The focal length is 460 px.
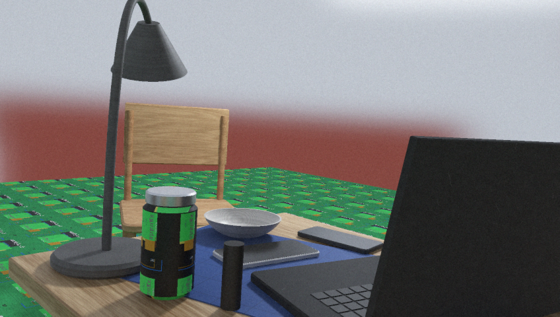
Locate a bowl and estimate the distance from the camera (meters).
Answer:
[242,220], 0.877 meters

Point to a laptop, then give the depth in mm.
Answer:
(449, 240), 413 mm

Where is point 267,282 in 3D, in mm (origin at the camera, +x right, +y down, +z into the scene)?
(-16, 153, 570)

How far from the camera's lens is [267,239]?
2.633 ft

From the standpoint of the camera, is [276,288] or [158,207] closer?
[158,207]

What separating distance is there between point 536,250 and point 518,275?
0.107 feet

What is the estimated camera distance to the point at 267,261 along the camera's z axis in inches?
26.20

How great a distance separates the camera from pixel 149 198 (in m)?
0.52

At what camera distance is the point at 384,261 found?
382mm

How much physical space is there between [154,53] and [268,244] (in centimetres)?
40.1

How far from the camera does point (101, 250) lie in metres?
0.63

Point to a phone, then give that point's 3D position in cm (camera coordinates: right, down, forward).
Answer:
(341,240), at (10.6, 14.2, 80.0)

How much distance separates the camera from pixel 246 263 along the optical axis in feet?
2.12

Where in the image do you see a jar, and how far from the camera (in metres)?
[168, 242], 0.513 metres

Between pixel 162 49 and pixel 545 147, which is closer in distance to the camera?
pixel 545 147

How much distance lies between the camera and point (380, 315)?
15.74 inches

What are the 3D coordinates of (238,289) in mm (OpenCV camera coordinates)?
(-46, 145, 510)

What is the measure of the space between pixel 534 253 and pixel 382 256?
0.713ft

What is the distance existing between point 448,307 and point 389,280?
0.10 m

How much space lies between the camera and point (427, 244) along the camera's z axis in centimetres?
39.9

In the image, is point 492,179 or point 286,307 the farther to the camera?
point 286,307
